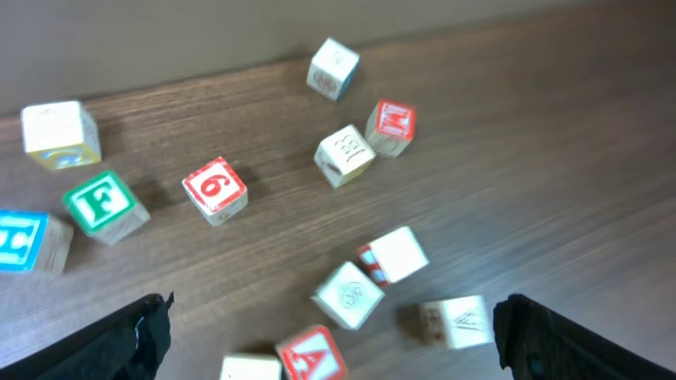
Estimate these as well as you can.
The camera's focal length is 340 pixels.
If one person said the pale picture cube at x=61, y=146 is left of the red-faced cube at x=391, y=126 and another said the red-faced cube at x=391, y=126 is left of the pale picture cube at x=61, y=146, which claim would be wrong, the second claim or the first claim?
The second claim.
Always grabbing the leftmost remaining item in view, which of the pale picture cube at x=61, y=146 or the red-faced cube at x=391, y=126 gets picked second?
The red-faced cube.
